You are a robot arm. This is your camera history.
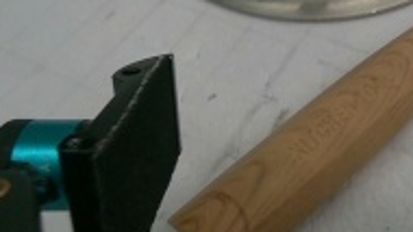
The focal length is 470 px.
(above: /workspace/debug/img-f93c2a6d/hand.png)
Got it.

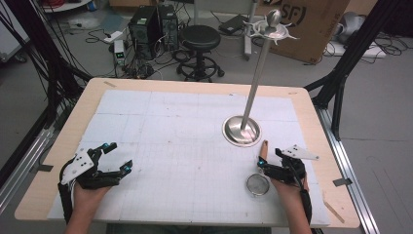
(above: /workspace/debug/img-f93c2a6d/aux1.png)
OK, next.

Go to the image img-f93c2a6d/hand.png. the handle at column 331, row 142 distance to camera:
0.12 m.
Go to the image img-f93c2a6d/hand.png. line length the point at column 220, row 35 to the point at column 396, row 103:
0.07 m.
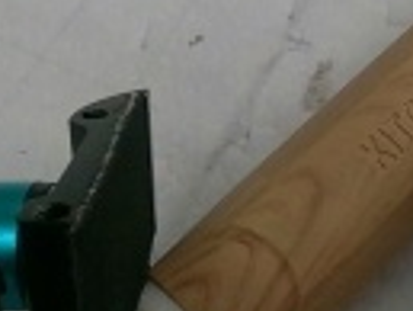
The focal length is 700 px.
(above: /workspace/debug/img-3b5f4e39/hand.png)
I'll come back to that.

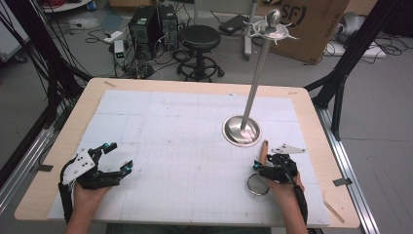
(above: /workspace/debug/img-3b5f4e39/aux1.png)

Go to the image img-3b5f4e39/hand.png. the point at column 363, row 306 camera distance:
0.11 m.
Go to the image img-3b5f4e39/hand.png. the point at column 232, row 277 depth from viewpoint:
0.09 m.
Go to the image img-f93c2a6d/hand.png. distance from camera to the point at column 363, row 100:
0.13 m.
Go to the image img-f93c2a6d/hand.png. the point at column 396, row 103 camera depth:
0.13 m.
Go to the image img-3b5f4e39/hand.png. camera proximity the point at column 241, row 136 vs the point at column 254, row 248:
The point at column 254, row 248.
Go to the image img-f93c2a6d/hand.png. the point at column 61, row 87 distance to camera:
0.17 m.
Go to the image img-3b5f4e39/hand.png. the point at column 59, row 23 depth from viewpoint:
0.13 m.
